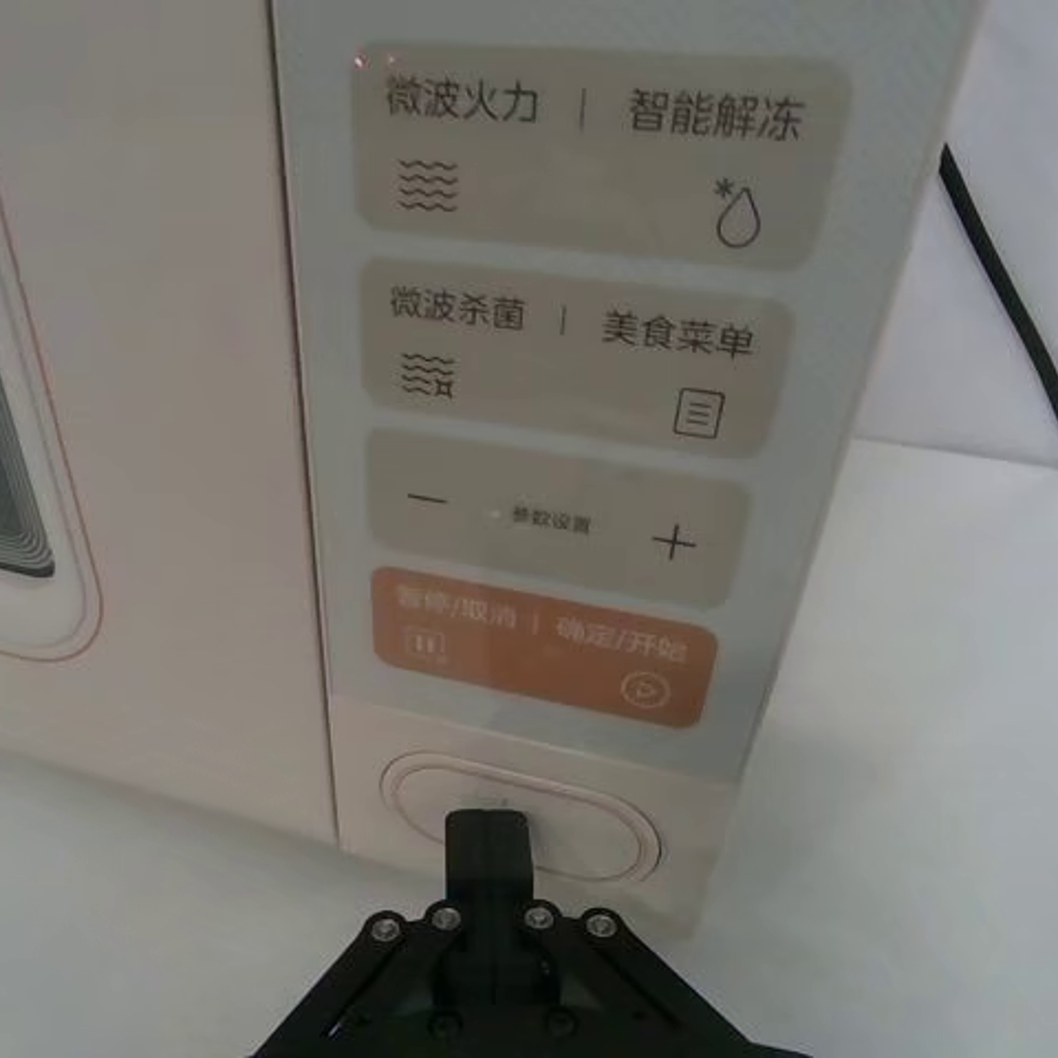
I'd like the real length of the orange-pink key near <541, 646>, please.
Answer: 59 mm
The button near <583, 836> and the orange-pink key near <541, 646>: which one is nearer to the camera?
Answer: the orange-pink key
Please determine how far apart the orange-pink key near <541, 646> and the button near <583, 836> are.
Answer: 48 mm
